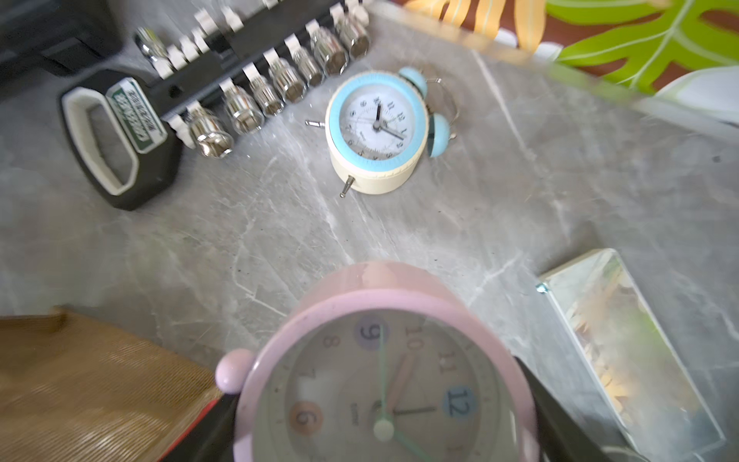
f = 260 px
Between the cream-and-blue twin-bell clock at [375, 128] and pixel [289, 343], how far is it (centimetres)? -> 17.4
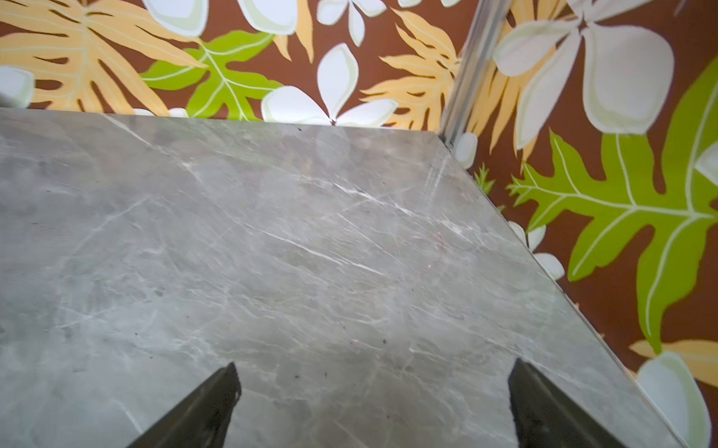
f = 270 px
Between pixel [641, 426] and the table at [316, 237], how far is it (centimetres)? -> 28.3
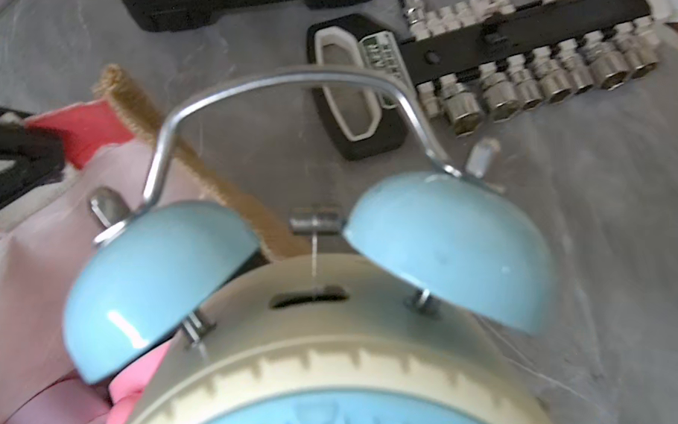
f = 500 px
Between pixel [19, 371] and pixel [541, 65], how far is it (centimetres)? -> 44.1
